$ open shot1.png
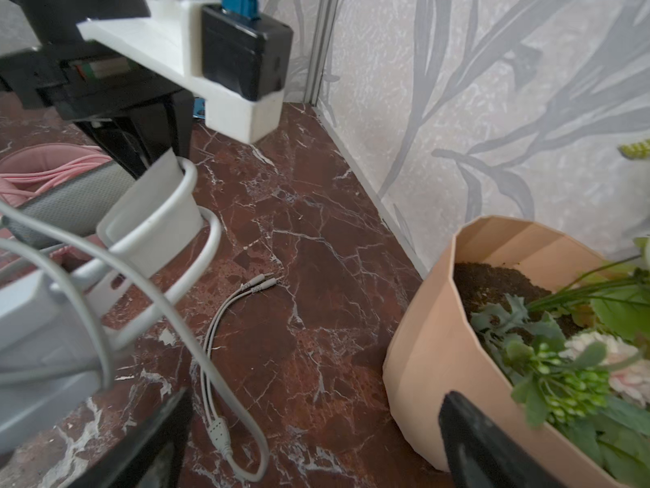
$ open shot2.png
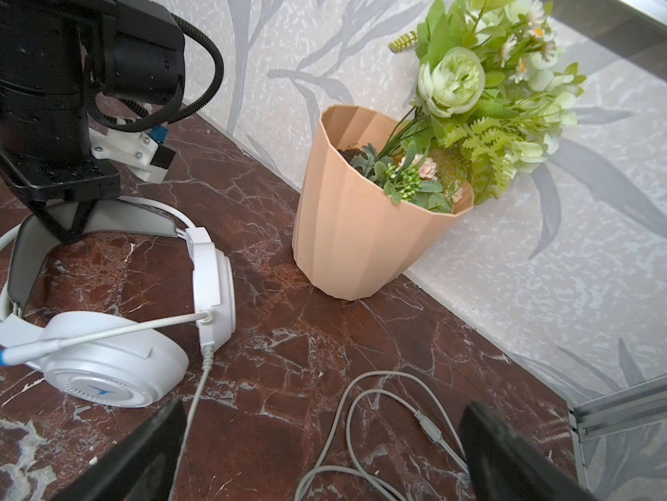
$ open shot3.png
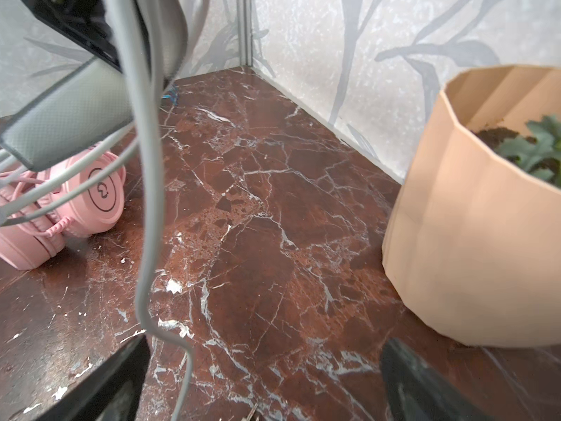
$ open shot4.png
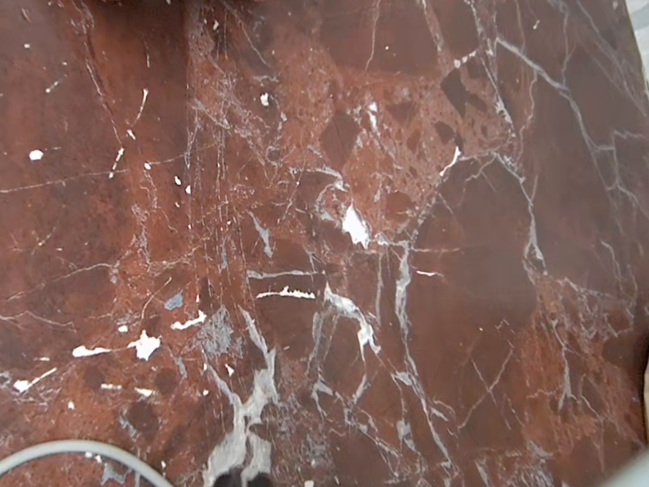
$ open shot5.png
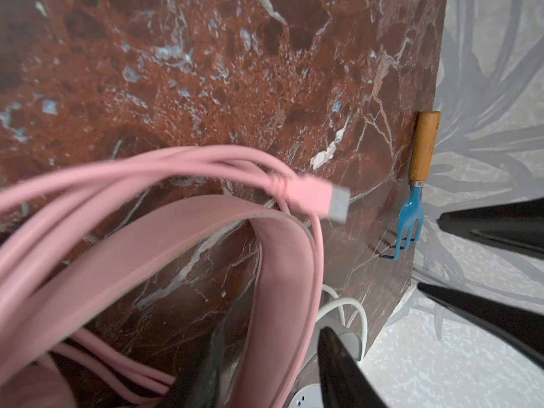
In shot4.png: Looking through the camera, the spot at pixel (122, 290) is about 18.9 cm away.
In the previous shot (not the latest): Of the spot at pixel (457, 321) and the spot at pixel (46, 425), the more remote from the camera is the spot at pixel (457, 321).
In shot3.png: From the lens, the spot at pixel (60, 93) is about 14.4 cm away.
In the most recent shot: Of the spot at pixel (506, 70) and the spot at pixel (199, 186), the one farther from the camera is the spot at pixel (506, 70).
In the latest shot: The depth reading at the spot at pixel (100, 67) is 8.6 cm.
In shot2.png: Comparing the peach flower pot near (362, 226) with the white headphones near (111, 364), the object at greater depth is the peach flower pot.
